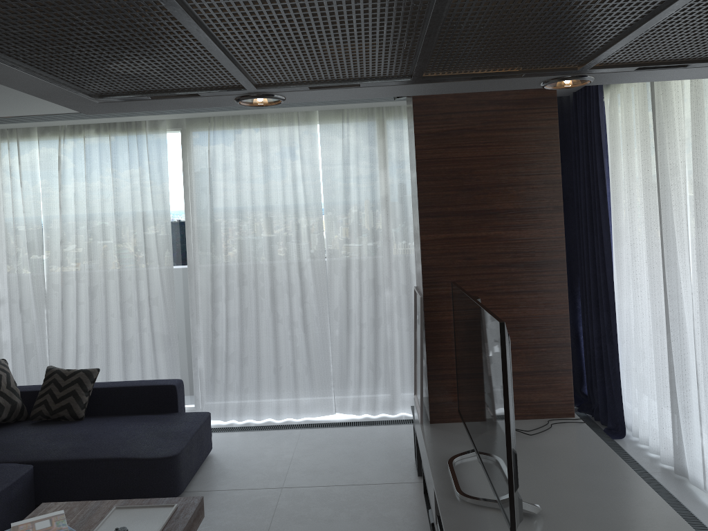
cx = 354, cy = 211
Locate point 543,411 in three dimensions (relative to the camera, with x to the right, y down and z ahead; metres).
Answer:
(1.04, 1.10, 3.35)

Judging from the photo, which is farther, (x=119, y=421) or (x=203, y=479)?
(x=119, y=421)

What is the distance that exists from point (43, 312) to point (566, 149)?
15.1ft

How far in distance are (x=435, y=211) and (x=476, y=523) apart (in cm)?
160

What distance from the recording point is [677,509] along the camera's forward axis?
3.29m

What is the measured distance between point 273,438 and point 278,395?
43 cm

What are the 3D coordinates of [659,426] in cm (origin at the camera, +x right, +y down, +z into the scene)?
(192, 135, 383)

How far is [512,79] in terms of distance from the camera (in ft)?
2.00

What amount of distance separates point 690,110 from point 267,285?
333cm

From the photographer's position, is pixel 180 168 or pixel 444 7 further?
pixel 180 168

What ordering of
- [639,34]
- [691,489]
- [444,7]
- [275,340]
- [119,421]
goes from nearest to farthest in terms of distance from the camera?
[444,7], [639,34], [691,489], [119,421], [275,340]

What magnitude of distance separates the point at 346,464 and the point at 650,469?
192 cm

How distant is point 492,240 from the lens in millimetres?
3362

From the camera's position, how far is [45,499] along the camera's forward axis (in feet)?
12.0

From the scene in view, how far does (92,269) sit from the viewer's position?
5152 mm

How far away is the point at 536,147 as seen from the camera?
336cm

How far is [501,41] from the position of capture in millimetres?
483

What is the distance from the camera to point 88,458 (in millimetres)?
3678

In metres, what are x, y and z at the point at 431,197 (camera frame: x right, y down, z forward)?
(0.43, -0.08, 3.37)

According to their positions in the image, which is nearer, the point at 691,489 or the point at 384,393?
the point at 691,489

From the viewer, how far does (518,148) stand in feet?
11.0

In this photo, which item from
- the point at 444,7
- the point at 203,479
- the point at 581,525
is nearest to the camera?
the point at 444,7

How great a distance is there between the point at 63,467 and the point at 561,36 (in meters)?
4.08
